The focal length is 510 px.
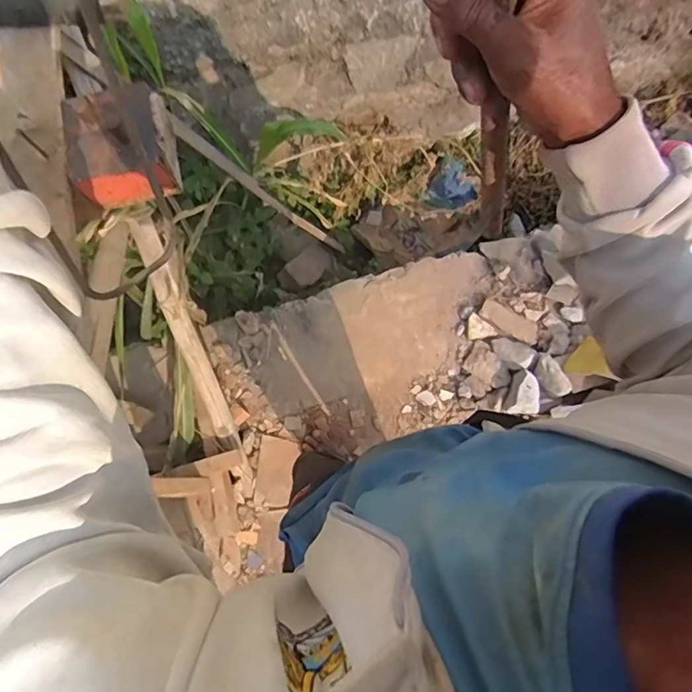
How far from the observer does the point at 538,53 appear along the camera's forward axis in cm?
27.8

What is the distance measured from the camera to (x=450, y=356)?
4.915 feet

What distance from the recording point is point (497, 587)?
190 mm

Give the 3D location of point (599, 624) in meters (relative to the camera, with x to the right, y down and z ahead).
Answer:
(0.076, 0.084, 0.153)

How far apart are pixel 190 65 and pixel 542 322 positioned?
1.244m

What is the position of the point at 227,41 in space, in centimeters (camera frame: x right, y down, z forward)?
(-32.4, -83.5, 139.4)

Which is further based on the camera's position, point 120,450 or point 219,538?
point 219,538

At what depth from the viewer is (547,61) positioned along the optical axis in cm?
28.0

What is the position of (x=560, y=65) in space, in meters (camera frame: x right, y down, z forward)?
(0.119, -0.156, 0.283)

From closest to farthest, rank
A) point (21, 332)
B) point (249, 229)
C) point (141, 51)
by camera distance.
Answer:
point (21, 332)
point (141, 51)
point (249, 229)

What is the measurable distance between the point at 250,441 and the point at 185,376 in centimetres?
26.8

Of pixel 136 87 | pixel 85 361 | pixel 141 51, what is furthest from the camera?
pixel 141 51

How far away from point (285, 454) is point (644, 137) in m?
1.256

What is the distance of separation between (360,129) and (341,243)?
0.424m

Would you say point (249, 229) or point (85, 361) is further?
point (249, 229)

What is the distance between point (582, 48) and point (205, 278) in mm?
1450

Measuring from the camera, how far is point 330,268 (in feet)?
6.617

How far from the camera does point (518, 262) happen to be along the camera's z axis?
1.553 meters

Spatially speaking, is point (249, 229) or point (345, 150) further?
point (249, 229)

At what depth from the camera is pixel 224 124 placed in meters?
1.662

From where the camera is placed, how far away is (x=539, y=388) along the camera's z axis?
1425 millimetres

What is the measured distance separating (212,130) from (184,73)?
1.041 feet

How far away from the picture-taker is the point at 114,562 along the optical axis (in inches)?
9.93
